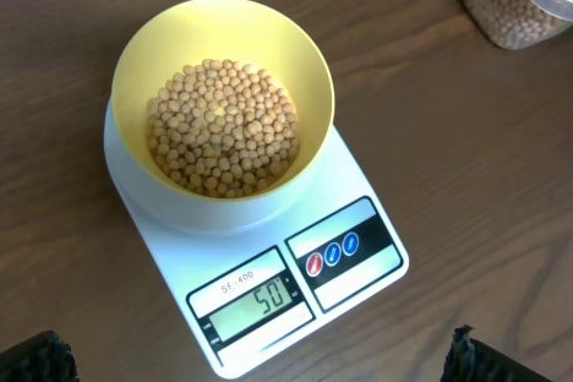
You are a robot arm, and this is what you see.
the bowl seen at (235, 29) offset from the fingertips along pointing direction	191 mm
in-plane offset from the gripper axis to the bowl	15 mm to the left; 71 mm up
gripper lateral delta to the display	3 mm to the right
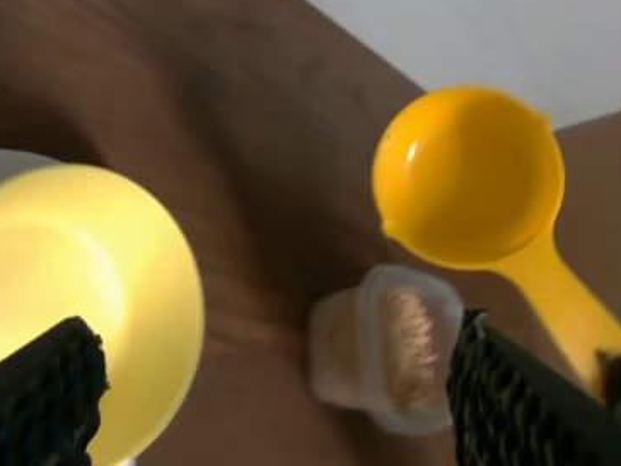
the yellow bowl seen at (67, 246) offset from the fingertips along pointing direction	142 mm
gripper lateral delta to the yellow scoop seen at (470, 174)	70 mm to the right
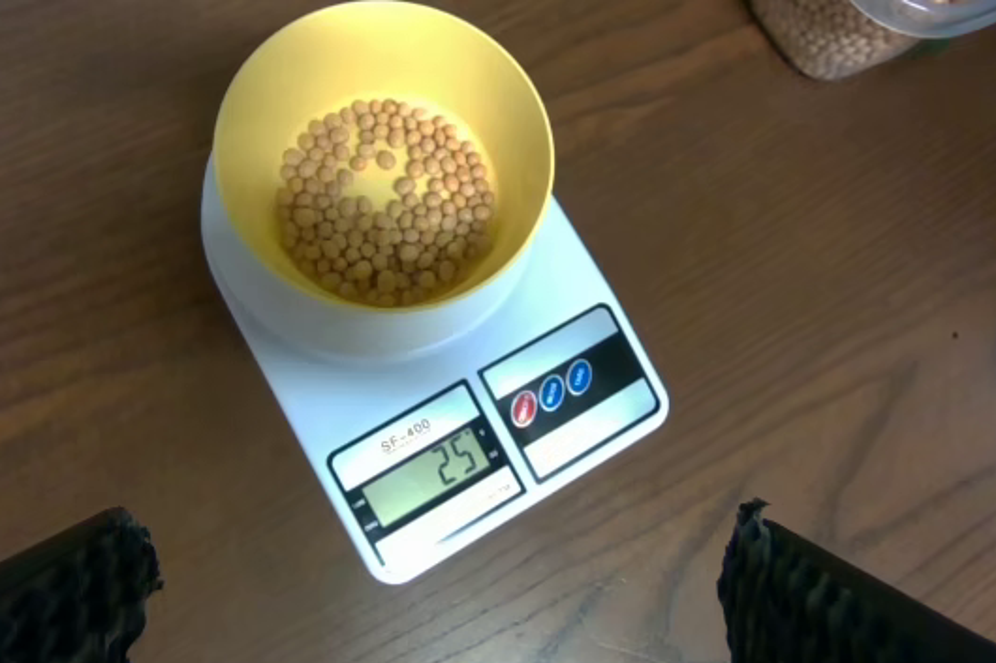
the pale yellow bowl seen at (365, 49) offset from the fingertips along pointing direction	191 mm
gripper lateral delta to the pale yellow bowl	30 mm to the left
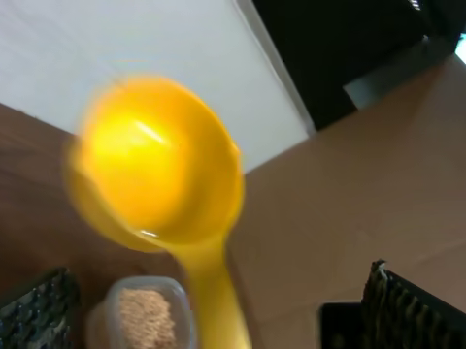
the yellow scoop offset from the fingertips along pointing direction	41 mm
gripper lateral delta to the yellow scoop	26 mm to the left
